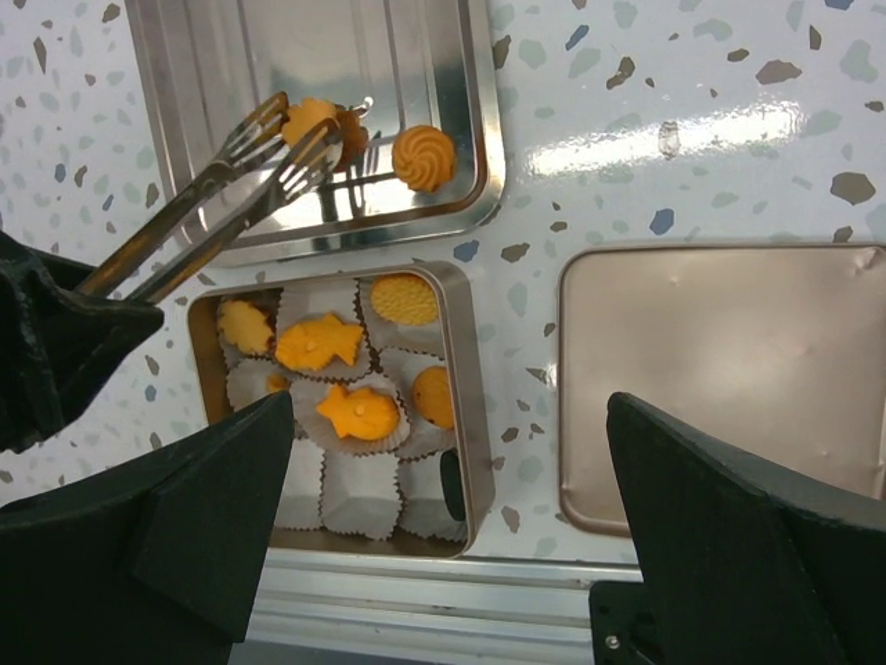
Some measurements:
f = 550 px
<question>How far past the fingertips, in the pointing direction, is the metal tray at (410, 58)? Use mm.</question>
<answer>about 276 millimetres</answer>
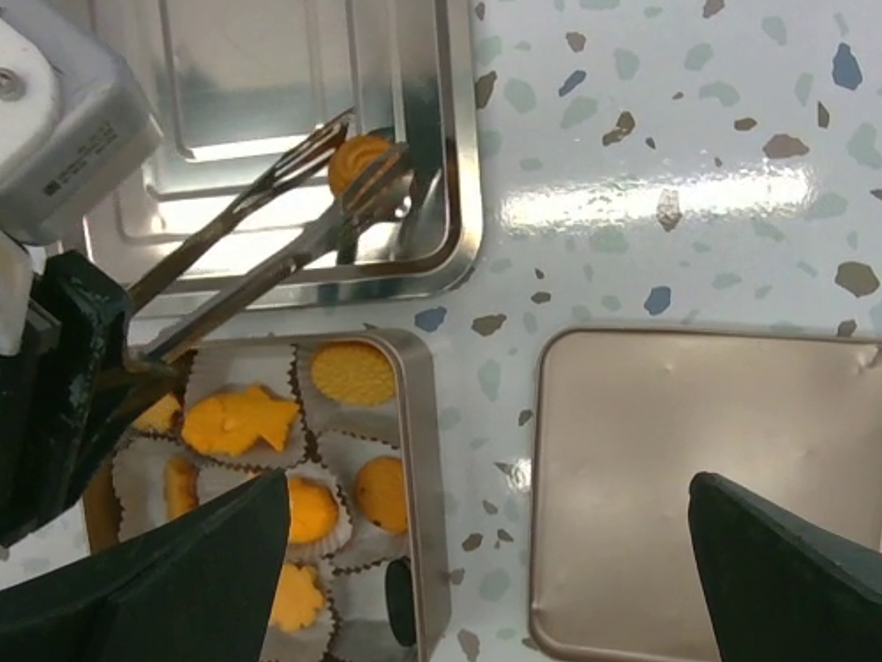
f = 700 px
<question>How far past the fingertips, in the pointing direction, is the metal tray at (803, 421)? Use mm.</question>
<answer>about 138 millimetres</answer>
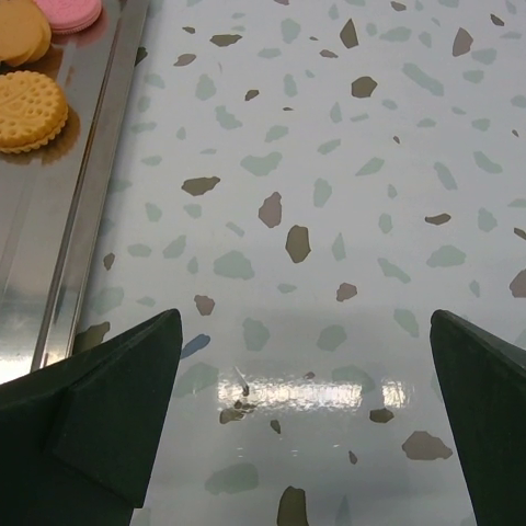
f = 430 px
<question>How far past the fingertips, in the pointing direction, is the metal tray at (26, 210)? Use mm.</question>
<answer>about 75 millimetres</answer>
